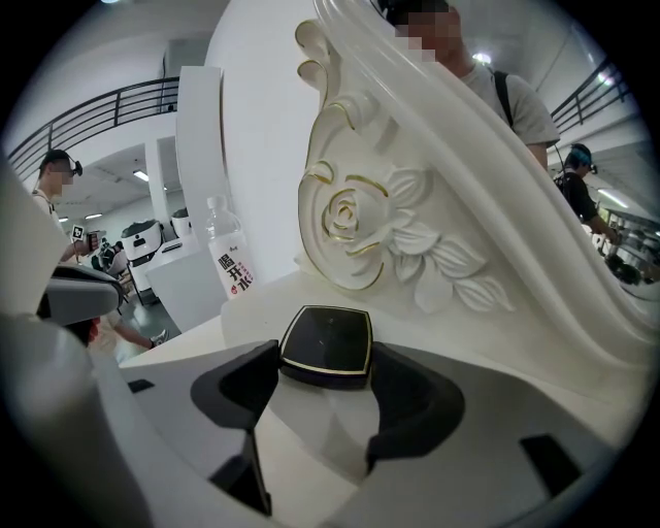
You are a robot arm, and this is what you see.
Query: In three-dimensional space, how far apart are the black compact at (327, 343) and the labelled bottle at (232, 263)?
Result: 20.5 cm
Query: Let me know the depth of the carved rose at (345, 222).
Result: 12.1 cm
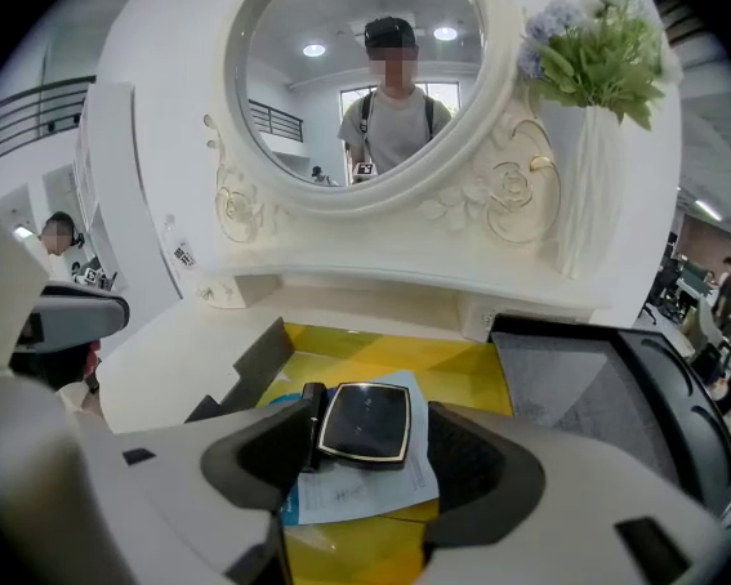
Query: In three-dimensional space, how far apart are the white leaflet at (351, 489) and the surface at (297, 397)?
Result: 9.6 cm
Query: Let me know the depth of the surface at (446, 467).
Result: 5.7 cm
